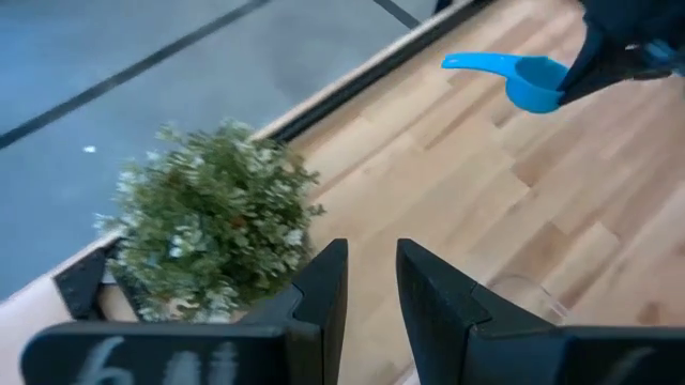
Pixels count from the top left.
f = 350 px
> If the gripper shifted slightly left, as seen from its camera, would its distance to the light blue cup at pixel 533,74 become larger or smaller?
Larger
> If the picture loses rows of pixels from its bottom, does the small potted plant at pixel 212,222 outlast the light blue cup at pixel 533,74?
No
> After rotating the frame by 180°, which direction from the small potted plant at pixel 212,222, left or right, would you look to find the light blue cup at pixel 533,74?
Left
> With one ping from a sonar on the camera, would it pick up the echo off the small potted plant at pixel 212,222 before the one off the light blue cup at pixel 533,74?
Yes
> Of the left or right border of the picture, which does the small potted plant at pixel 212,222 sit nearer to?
Left
